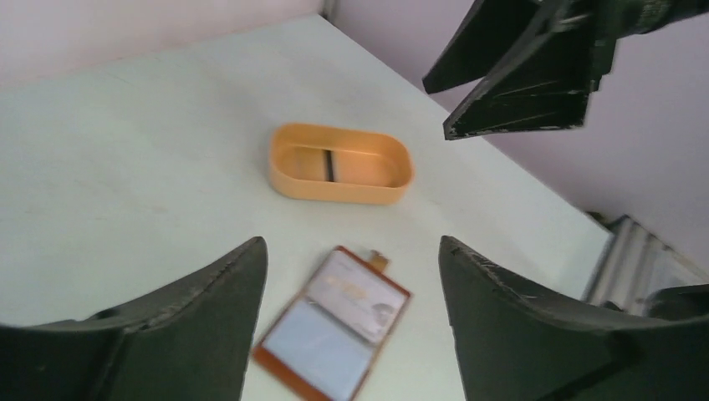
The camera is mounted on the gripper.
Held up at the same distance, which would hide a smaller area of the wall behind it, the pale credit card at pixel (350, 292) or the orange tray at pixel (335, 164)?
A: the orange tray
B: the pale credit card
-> B: the pale credit card
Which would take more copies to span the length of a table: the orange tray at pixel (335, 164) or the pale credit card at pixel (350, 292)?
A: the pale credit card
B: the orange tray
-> A: the pale credit card
